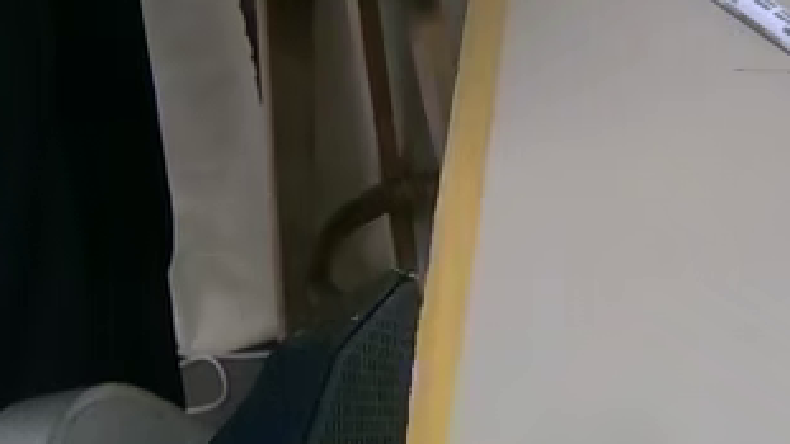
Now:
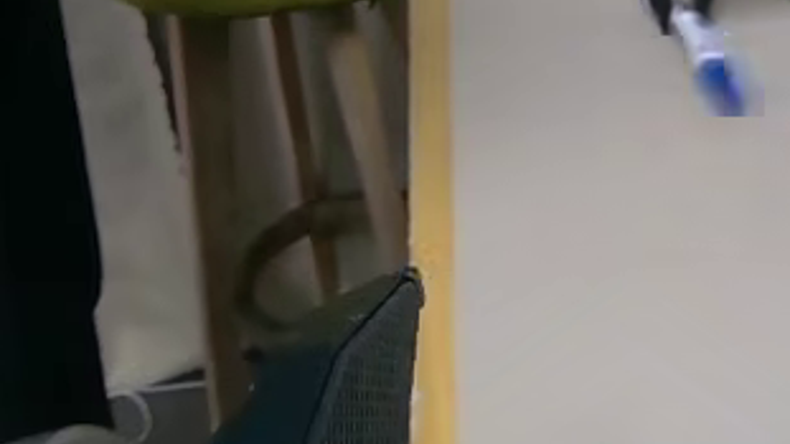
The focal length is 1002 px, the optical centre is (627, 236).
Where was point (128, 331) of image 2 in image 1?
[211, 295]
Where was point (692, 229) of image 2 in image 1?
[736, 215]
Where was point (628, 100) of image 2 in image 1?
[685, 78]
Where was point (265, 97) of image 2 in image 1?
[350, 73]
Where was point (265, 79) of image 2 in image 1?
[351, 56]
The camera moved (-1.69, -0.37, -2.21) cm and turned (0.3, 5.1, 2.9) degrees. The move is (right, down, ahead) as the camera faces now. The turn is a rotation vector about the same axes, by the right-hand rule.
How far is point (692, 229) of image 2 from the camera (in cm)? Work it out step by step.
Match in image 1: (736, 215)
Lens distortion: small
With the camera's turn undone = (736, 215) rotated by (-0.3, -5.1, -2.9) degrees = (645, 217)
Parallax in x = 645 − 692 = -47 px
Pixels from centre = 645 − 627 = 18 px
Depth = (focal length × move right − pixels from centre × move ahead) ÷ parallax = (1002 × (-1.69) − 18 × (-2.21)) ÷ (-47) = (-1693.38 − (-39.78)) ÷ (-47) = -1653.6 ÷ (-47) = 35.2 cm
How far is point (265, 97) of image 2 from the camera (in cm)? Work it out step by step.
Match in image 1: (350, 73)
Lens distortion: small
With the camera's turn undone = (350, 73) rotated by (-0.3, -5.1, -2.9) degrees = (244, 91)
Parallax in x = 244 − 265 = -21 px
Pixels from centre = 244 − 627 = -383 px
Depth = (focal length × move right − pixels from centre × move ahead) ÷ parallax = (1002 × (-1.69) − (-383) × (-2.21)) ÷ (-21) = (-1693.38 − 846.43) ÷ (-21) = -2539.81 ÷ (-21) = 120.9 cm
